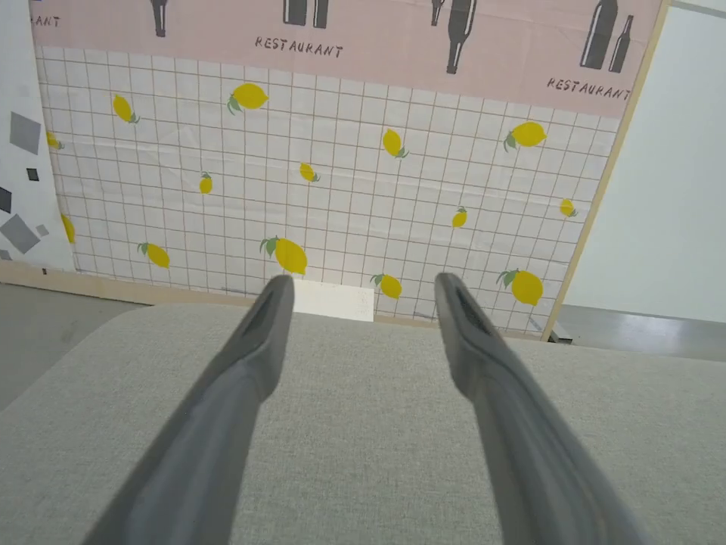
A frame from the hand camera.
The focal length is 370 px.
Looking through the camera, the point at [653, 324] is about 118.1 cm away.
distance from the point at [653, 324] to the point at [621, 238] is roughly 32.8 cm
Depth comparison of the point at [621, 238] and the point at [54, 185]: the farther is the point at [621, 238].
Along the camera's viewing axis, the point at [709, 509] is 25.0 cm out.
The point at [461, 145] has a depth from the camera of 80.0 cm.
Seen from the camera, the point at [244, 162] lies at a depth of 82.5 cm.
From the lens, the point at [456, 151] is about 80.6 cm away.
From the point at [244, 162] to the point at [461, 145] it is 48.2 cm.
